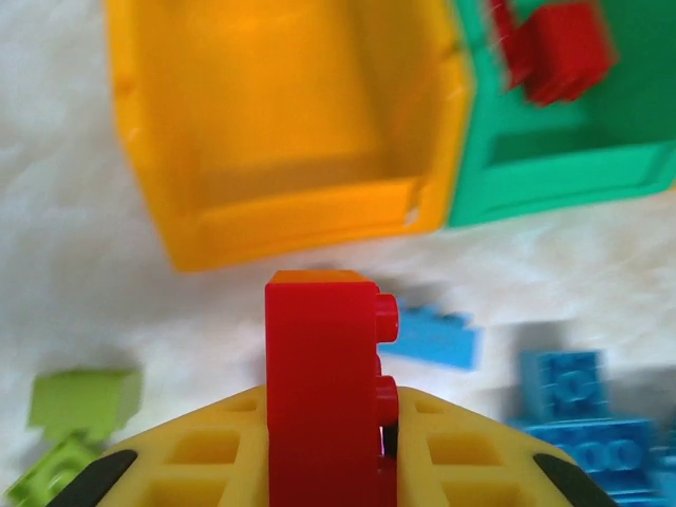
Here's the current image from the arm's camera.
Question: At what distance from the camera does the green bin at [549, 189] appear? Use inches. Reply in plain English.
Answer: The green bin at [549, 189] lies at roughly 7.5 in from the camera.

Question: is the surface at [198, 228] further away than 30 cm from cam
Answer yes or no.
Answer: No.

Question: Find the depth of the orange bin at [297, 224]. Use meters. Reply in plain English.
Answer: Seen from the camera, the orange bin at [297, 224] lies at a depth of 0.172 m.

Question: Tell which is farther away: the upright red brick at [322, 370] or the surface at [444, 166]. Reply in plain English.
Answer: Comparing the upright red brick at [322, 370] with the surface at [444, 166], the object at greater depth is the surface at [444, 166].

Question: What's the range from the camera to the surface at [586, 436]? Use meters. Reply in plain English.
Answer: The z-distance from the camera to the surface at [586, 436] is 0.190 m.

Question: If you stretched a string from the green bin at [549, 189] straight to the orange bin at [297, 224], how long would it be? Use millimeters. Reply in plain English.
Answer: The vector from the green bin at [549, 189] to the orange bin at [297, 224] has a length of 118 mm.

